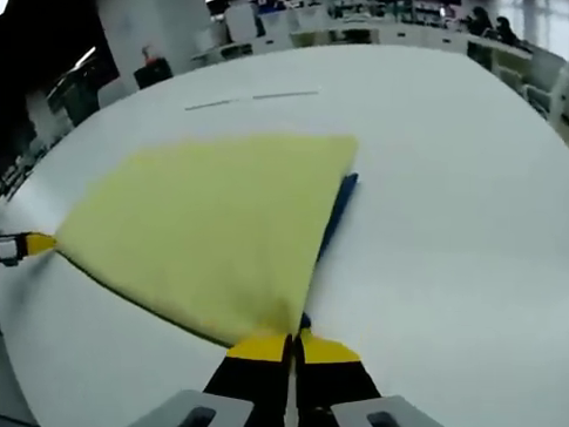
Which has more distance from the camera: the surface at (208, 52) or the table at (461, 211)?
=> surface at (208, 52)
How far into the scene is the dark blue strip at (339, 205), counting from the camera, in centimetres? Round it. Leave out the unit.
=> 17
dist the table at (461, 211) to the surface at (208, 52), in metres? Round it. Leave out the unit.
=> 2.78
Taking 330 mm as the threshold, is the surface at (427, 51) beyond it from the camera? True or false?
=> True
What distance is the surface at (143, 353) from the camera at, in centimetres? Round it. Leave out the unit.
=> 12
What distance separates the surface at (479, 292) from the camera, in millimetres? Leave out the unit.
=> 108
